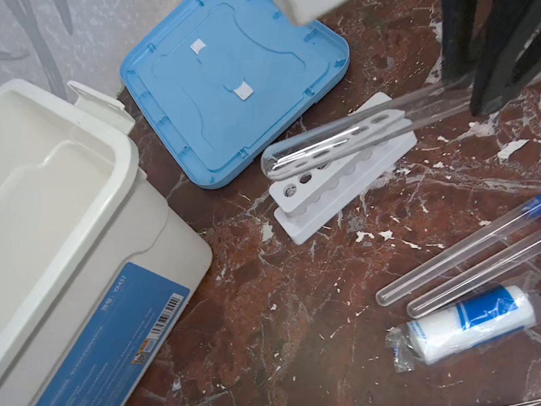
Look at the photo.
In this picture, how far from the camera is the wrapped white blue-labelled bottle at pixel column 470, row 322, in cm?
Approximately 24.3 cm.

Which is closer: the spot at column 335, row 231, the spot at column 111, row 242?
The spot at column 111, row 242.

The spot at column 395, row 207 or the spot at column 355, row 89, which one's closer?
The spot at column 395, row 207.

Are the camera and the spot at column 126, row 82 separated by more than 29 cm? (Y/N)
Y.

I need to know: is the spot at column 436, row 192 over 76 cm from the camera? (Y/N)
N.

What's the distance to the spot at column 153, row 126 from the camera position, in cm?
Approximately 49.5 cm.

